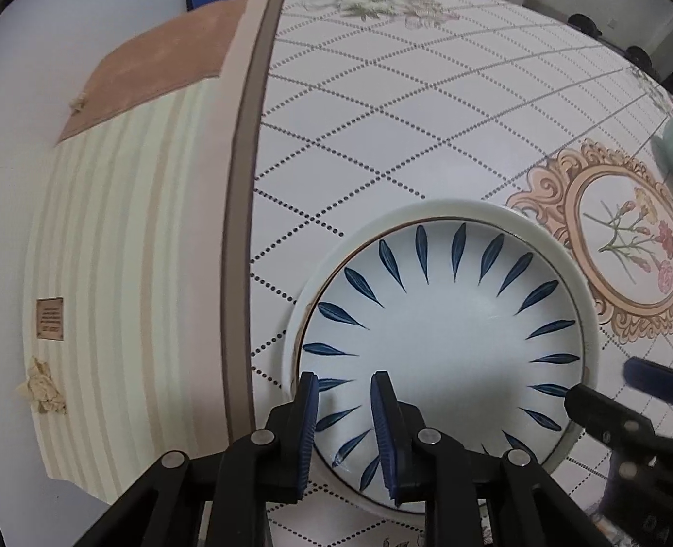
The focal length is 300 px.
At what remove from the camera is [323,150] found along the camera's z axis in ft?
0.701

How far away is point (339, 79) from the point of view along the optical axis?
8.88 inches

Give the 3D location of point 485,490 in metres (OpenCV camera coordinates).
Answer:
(0.042, 0.059, 0.058)

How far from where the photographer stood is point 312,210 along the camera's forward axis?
206 millimetres

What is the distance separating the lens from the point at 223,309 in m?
0.200

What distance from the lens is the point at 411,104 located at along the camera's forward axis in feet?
0.709

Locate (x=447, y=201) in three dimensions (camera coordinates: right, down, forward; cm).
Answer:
(6.1, -4.1, 15.3)

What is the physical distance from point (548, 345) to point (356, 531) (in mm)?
195

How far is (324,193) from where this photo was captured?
0.208 metres

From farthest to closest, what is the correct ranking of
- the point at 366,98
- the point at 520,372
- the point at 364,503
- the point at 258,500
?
1. the point at 366,98
2. the point at 520,372
3. the point at 364,503
4. the point at 258,500

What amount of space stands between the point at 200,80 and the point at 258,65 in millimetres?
65

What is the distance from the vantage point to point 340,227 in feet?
0.664

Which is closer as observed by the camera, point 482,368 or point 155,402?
point 482,368

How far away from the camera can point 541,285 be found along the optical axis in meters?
0.146

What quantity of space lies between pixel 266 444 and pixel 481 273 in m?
0.148

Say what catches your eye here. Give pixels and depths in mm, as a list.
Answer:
- desk (388, 132): 212 mm
- blue-leaf plate (442, 355): 165 mm
- wider white plate (553, 248): 139 mm

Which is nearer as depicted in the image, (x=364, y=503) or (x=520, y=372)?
(x=364, y=503)

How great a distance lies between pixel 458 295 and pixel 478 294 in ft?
0.043
